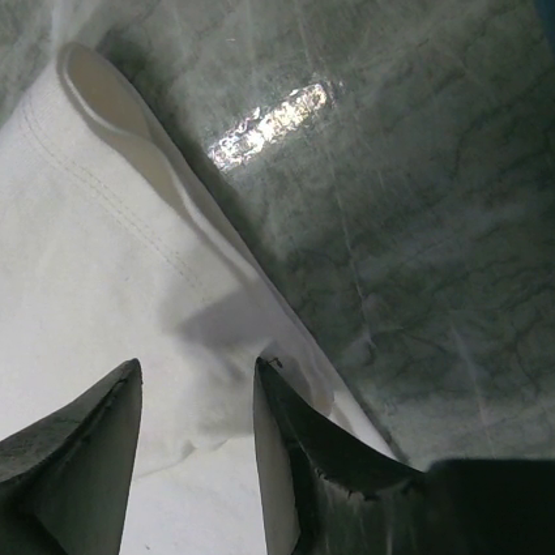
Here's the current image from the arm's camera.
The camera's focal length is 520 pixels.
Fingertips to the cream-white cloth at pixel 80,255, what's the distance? 1.9 inches
